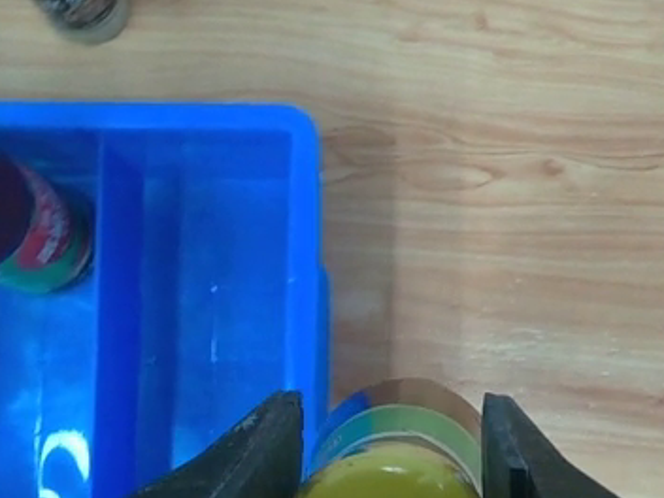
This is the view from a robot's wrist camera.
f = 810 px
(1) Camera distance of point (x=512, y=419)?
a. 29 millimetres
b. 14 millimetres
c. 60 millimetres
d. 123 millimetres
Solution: d
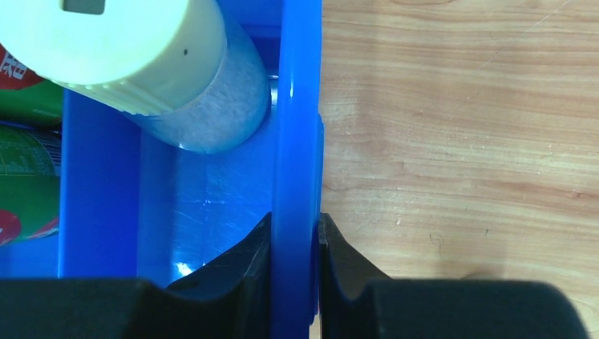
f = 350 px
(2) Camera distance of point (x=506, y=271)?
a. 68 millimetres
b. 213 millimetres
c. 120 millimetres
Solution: b
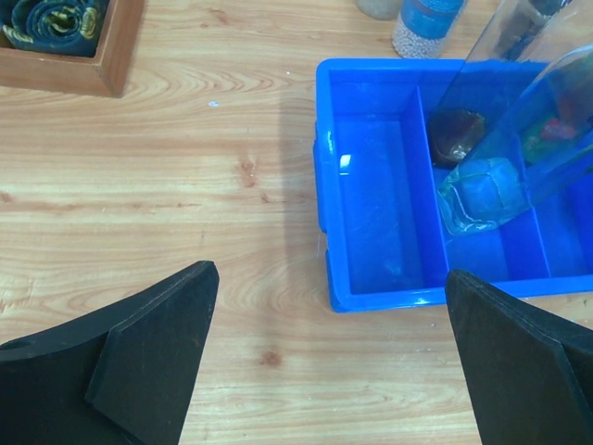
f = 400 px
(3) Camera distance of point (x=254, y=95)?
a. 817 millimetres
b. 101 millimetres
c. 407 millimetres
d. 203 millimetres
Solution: c
